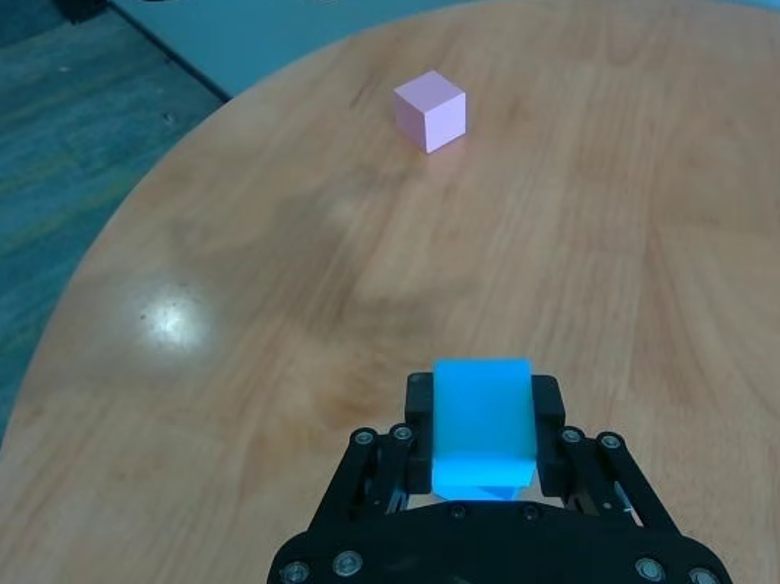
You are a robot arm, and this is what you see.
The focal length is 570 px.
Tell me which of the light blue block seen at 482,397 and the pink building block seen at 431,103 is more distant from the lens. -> The pink building block
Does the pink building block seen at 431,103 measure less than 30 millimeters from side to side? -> Nope
